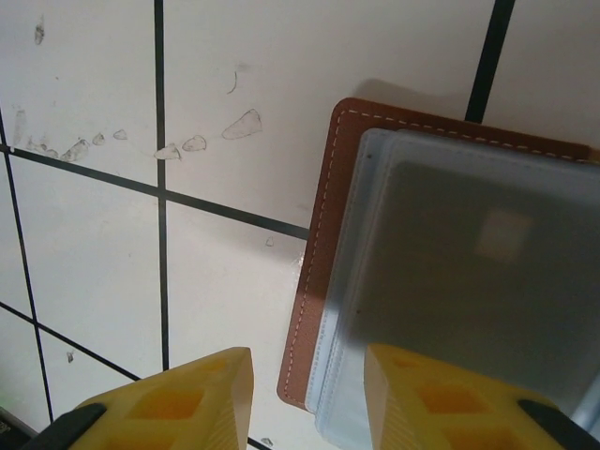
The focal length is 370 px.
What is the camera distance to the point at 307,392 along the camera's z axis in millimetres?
125

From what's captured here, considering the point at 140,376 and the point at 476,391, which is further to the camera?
the point at 140,376

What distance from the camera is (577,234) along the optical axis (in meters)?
0.074

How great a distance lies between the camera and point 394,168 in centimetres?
8.6

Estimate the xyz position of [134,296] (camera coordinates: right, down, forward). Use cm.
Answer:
(-7.4, 3.0, 16.5)

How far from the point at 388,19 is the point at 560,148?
1.97 inches

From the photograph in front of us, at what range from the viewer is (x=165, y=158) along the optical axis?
5.29 inches

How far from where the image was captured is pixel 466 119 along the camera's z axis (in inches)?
3.50

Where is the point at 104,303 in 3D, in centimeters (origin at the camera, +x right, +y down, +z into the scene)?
(-9.4, 3.6, 17.7)

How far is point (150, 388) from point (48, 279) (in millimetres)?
162

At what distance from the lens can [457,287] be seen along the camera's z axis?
0.085 m

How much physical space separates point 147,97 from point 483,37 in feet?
0.349

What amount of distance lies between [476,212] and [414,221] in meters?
0.013

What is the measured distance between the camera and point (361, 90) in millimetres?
98

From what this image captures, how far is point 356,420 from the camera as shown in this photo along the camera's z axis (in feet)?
0.358

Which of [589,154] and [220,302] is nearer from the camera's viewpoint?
[589,154]

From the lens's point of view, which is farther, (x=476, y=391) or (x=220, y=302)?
(x=220, y=302)

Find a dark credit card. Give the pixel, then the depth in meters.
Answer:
(469,281), 0.084 meters
